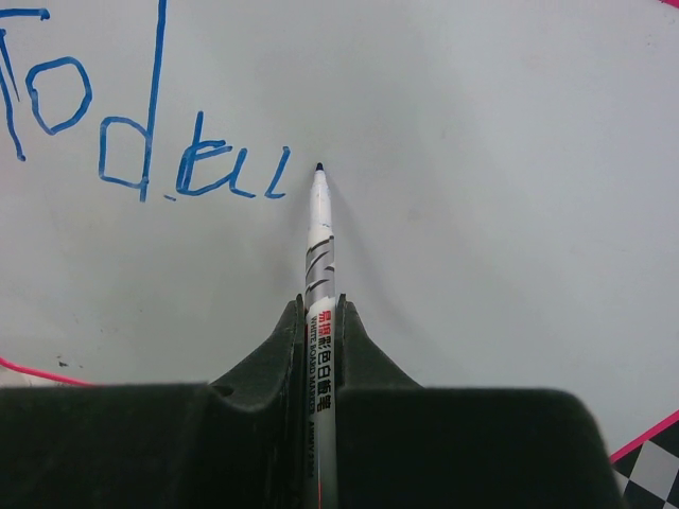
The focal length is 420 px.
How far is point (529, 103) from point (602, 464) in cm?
14.3

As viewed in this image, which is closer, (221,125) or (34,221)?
(221,125)

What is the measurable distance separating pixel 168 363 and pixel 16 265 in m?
0.10

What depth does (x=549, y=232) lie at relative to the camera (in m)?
0.18

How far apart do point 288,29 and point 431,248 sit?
0.10m

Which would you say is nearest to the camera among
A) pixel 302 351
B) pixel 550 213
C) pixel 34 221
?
pixel 302 351

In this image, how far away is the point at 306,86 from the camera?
149 mm

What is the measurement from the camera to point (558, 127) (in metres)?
0.15

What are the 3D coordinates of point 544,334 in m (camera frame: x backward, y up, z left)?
(-0.214, -0.040, -0.105)

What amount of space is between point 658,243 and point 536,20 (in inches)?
4.40

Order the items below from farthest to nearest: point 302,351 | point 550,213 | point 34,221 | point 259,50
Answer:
1. point 34,221
2. point 550,213
3. point 259,50
4. point 302,351

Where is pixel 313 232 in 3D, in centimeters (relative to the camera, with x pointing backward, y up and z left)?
(-14.5, 0.8, 1.0)

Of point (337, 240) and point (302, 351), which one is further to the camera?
point (337, 240)

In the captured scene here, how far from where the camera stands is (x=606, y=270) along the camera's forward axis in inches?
7.40

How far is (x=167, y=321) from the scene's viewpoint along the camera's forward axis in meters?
0.23

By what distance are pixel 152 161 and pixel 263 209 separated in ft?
0.16

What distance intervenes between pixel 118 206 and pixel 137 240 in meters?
0.02

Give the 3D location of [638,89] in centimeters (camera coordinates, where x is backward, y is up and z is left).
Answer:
(-14.1, 5.8, -10.2)

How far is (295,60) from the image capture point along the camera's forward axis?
145 mm

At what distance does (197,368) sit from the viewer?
0.25 m

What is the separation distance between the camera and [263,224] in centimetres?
18.6

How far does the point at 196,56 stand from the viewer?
0.480 feet
